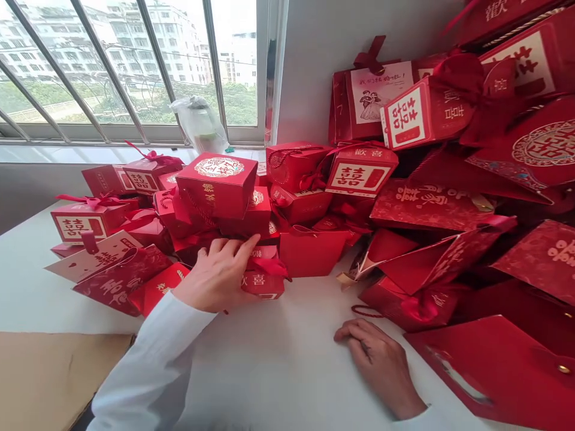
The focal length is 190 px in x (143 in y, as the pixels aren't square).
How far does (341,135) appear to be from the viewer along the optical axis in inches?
15.57

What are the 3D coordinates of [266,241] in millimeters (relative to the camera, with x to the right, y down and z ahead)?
(-44, 69, 377)

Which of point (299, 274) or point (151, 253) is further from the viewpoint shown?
point (299, 274)

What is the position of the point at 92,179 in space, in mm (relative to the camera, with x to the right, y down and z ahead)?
(-469, -116, 395)

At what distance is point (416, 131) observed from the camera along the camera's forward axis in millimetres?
271

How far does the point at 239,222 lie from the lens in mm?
337

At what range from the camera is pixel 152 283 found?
0.870 feet

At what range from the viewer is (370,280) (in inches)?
16.01

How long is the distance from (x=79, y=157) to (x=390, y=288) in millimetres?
1009

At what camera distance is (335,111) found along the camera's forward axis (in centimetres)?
37.7

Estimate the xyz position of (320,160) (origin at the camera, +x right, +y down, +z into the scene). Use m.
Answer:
(0.055, -0.128, 0.342)

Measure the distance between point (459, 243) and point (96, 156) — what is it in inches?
38.43

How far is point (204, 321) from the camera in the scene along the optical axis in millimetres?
176

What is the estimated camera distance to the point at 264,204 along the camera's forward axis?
1.115ft

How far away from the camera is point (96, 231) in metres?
0.320

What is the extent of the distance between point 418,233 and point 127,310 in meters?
0.574

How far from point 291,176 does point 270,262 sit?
200 millimetres

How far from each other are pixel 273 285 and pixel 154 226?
286mm

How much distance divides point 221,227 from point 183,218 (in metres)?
0.107
